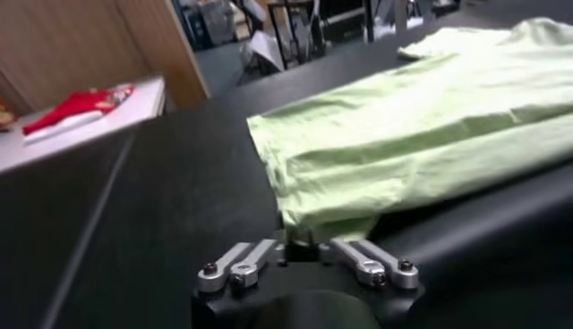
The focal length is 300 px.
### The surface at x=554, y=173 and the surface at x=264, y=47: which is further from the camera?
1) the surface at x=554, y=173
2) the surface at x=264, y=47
2

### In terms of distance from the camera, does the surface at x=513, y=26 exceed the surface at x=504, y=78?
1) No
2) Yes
2

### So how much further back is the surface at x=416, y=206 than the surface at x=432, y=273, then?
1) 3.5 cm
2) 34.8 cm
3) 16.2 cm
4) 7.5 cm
1

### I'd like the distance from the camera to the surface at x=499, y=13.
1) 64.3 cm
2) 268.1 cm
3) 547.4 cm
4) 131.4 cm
1

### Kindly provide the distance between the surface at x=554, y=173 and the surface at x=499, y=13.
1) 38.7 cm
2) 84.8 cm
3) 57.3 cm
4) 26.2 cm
3

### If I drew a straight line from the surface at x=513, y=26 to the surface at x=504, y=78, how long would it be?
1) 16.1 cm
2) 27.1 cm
2

